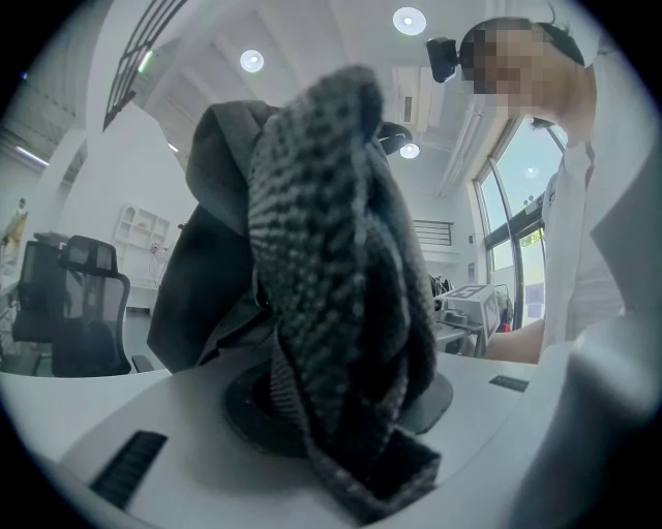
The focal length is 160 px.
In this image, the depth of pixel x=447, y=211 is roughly 3.7 m.
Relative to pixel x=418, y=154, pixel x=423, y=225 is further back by 0.8 m.
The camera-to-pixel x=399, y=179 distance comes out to 4.0 m.
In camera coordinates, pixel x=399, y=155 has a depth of 3.4 m.
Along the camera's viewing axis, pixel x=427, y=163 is 3.3 m out.
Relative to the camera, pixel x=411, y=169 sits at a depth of 3.6 m.
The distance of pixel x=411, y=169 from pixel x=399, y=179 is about 0.4 m.
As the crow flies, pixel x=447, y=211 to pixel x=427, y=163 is 1.4 m.
